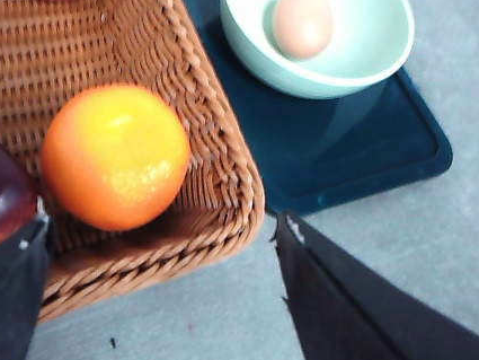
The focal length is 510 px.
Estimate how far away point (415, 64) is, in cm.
42.5
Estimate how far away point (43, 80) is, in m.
0.326
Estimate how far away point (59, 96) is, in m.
0.323
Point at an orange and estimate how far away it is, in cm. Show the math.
Pixel: (116, 150)
Edge pixels: (83, 220), (148, 90)
Size in pixels = sqrt((148 - 83)**2 + (220 - 90)**2) = 145 px
Actual size ~ 7.4 cm
Distance = focal length * actual size / size in pixels = 510 * 7.4 / 145 = 26.0 cm
